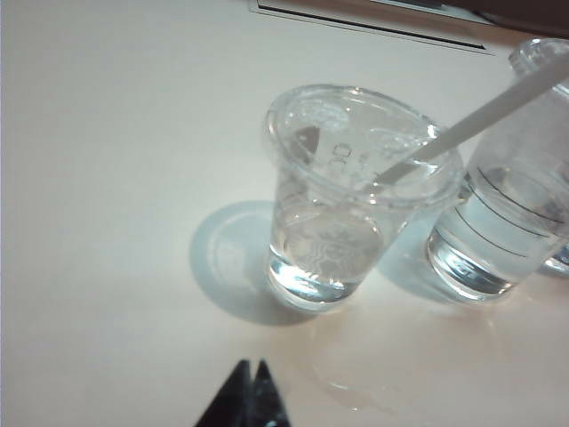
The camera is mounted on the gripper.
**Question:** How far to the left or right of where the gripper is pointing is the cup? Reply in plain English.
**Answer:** 36mm to the right, roughly.

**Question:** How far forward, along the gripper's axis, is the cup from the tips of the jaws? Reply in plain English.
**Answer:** The cup: 125mm.

